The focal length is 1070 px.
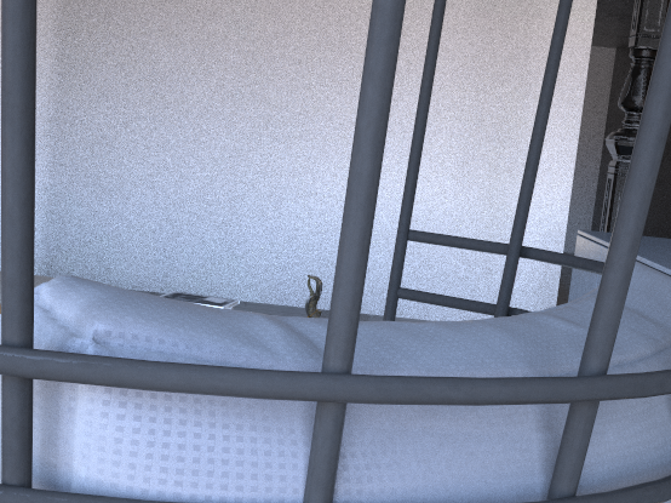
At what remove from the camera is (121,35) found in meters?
6.90

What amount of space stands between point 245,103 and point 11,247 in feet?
21.8

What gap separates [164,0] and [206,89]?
61 cm

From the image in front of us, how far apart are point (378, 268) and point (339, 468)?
6.62 metres

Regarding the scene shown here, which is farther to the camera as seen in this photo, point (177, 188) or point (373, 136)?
point (177, 188)

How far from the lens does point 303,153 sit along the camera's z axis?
697 cm

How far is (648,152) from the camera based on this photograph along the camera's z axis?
1.44 feet

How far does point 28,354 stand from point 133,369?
0.13 feet

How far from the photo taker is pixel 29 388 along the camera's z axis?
1.33 ft

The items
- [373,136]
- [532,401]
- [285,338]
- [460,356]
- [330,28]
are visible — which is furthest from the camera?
[330,28]

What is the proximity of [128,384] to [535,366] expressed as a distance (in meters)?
0.22

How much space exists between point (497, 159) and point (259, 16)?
5.80 feet

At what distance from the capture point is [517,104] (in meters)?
6.92

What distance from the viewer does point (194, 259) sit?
706cm

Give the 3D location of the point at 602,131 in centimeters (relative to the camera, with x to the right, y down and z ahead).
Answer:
(313, -140, 1274)

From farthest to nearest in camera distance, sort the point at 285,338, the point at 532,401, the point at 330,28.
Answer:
the point at 330,28 → the point at 285,338 → the point at 532,401

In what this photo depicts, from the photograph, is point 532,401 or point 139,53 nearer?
point 532,401

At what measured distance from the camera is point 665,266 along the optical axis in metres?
3.57

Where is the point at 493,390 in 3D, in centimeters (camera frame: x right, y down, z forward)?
(6, 5, 42)

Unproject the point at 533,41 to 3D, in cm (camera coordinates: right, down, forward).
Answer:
(125, -132, 687)

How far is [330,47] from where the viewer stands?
6.89m

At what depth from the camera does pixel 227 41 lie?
22.6 ft

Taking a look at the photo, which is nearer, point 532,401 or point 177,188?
point 532,401
